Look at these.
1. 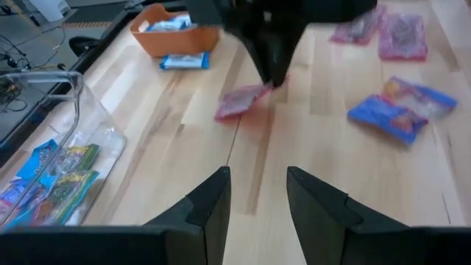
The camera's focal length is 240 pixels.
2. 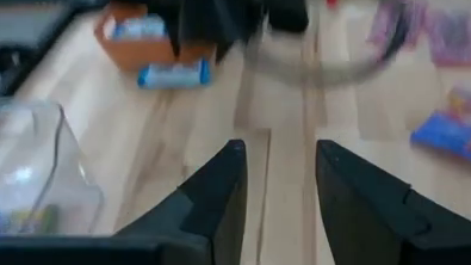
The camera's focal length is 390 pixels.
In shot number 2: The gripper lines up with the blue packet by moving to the right.
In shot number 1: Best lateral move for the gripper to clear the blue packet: left.
